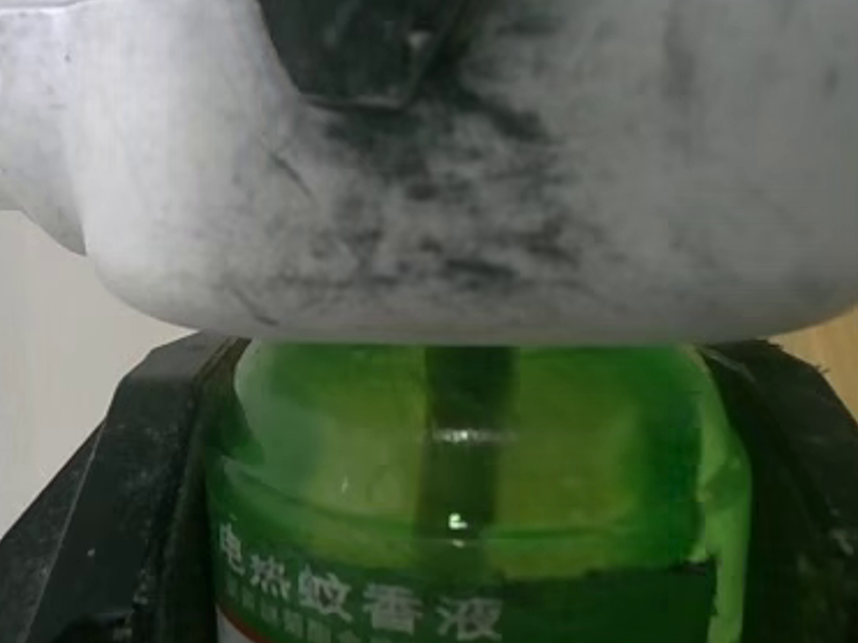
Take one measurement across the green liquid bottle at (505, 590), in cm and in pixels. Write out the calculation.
Physical size ≈ 3.8 cm
Edges: (216, 586), (743, 594)
Size in pixels = √((743 - 216)² + (594 - 586)²) = 527 px
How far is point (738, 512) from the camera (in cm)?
6.4
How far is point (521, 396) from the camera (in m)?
0.062
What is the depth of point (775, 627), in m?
0.065
